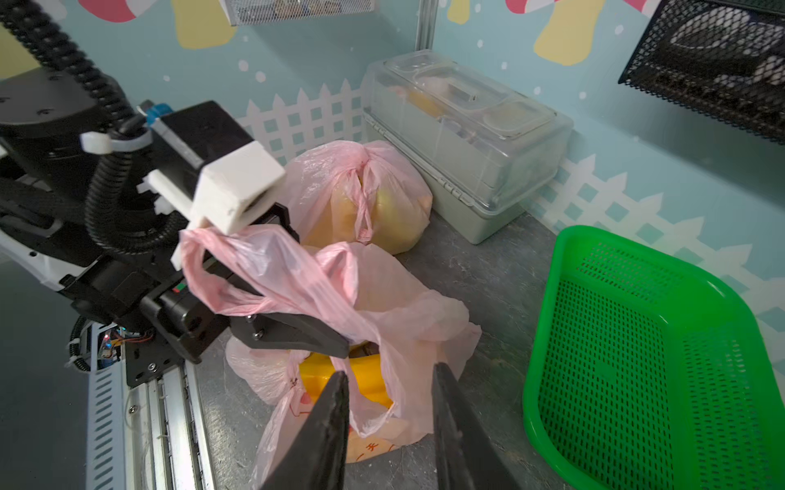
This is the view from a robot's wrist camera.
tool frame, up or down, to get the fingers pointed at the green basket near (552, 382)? The gripper should go down.
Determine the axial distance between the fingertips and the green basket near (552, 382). 8.8 inches from the fingertips.
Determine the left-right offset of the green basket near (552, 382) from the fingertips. 10.0 inches right, roughly.
